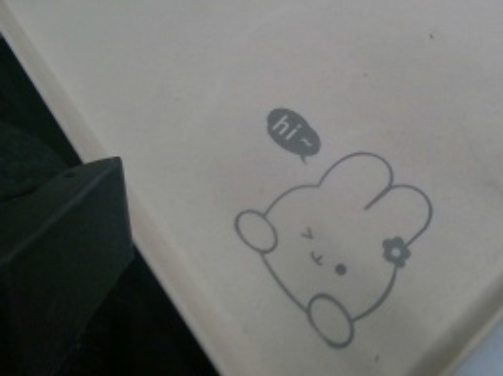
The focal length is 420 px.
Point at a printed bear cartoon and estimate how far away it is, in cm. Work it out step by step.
Pixel: (331, 237)
Edges: (283, 288), (409, 185)
Size in the image = √((409 - 283)² + (288 - 185)²) = 163 px
True size ≈ 6.9 cm
Depth = focal length · true size / size in the image = 420 · 6.9 / 163 = 17.8 cm
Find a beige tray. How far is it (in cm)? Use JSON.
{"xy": [339, 75], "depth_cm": 21.5}
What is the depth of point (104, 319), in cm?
17.9
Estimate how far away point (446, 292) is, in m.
0.160
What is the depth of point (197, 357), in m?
0.168
